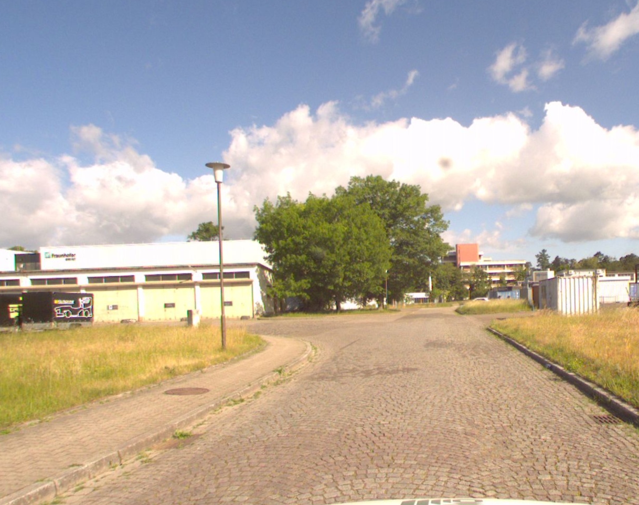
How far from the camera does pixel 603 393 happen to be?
22.5 ft

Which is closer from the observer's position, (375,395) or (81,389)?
(375,395)

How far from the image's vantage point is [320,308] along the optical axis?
63.4 m

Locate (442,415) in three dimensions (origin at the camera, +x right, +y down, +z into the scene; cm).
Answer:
(161, 211, 639)

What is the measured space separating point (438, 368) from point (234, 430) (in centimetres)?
535

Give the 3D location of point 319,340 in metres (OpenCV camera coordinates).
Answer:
(0.10, 3.63, 21.55)

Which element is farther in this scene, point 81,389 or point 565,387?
point 81,389

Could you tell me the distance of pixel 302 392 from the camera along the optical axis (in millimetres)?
8917

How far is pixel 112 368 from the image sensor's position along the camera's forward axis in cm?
1041

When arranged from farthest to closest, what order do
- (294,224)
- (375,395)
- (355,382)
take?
(294,224), (355,382), (375,395)

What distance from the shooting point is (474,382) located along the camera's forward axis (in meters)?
8.70

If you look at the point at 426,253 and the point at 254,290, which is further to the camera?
the point at 426,253

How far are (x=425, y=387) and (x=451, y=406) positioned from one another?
1430mm

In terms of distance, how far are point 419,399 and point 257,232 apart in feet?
170

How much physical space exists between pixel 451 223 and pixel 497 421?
62039 mm

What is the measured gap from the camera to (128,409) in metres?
8.15

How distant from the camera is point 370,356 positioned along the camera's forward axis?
1385 centimetres

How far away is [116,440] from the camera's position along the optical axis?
6.47m

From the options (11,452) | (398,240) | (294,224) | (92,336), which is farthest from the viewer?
(398,240)

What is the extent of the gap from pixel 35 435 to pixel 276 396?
338cm

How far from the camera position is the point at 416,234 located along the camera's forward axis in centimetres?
6360

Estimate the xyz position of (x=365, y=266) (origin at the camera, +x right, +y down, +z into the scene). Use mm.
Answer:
(4894, 1381, 52411)

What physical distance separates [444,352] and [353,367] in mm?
3396
